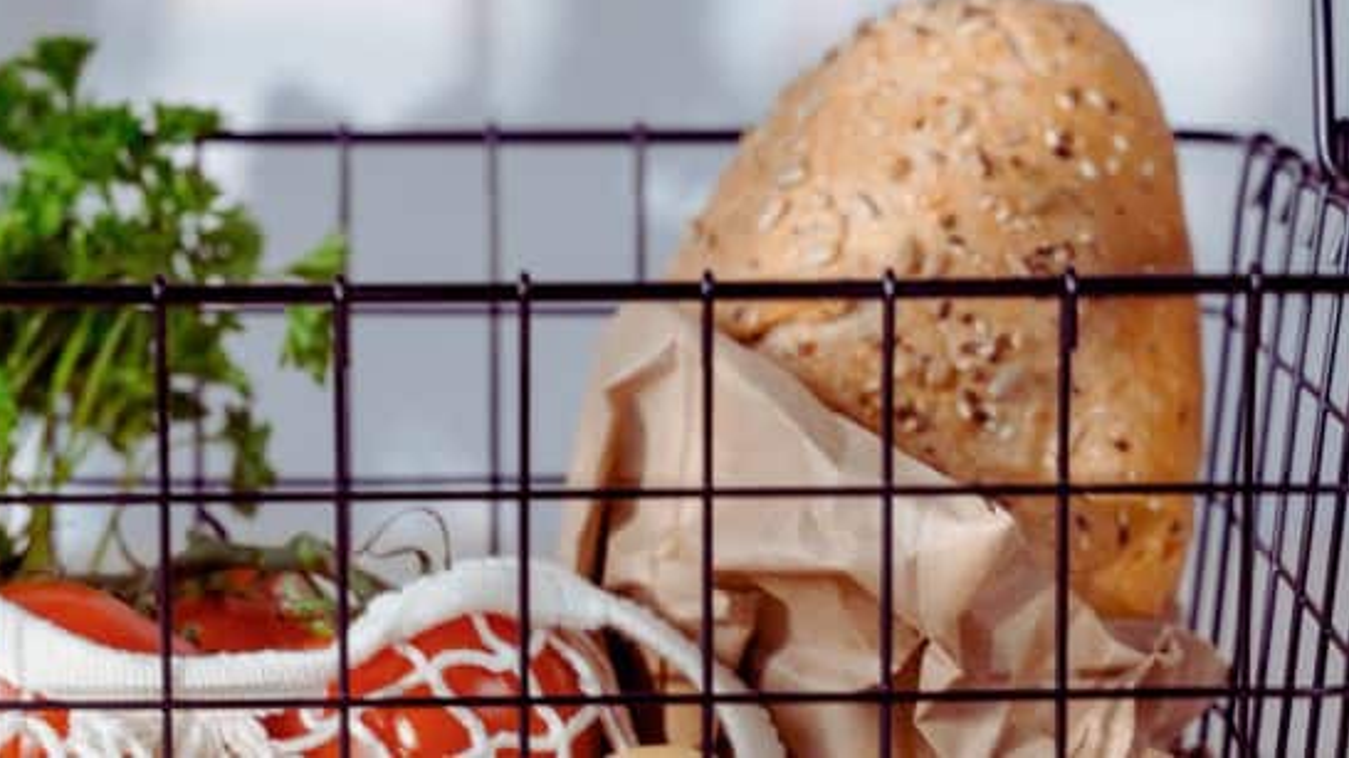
1. Tell me how wide the seeded bread roll @ (984, 201) is.
3 in
2. What's the camera's distance to the basket rim @ (502, 299)?
32 in
